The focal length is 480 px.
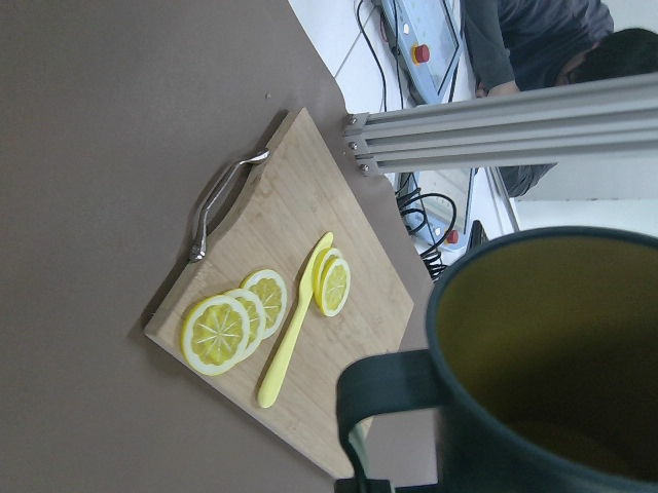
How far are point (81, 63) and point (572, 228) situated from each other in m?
0.285

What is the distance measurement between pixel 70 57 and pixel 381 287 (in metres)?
0.395

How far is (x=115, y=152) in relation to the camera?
30.4cm

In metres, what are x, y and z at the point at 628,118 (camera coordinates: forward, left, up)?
(0.367, -0.231, 0.101)

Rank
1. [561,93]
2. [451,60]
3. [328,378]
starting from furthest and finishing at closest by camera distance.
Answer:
[451,60] → [328,378] → [561,93]

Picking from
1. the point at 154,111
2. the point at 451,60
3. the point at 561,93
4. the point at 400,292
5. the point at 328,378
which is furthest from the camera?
the point at 451,60

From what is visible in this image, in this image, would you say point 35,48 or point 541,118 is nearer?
point 35,48

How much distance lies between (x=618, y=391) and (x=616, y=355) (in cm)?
1.3

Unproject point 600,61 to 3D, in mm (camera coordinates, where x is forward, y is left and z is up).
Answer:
(1067, -608, 423)

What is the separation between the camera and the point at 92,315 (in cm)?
29.6

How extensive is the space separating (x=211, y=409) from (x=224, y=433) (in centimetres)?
3.0

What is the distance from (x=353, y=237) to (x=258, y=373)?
18.2 cm

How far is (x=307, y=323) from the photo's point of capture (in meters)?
0.451

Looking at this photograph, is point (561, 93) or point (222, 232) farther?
point (561, 93)

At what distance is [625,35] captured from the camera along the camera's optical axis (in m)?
1.057

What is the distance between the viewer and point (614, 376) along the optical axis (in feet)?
0.468

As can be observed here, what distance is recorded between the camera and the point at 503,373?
15.4 cm

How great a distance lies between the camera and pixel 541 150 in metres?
0.421

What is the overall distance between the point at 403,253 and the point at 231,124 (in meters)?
0.330

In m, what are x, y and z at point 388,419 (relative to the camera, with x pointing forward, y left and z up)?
(0.637, -0.078, -0.227)

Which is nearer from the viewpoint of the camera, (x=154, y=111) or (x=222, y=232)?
(x=154, y=111)

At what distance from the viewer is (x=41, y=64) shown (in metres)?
0.266

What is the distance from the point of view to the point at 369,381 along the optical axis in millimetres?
114
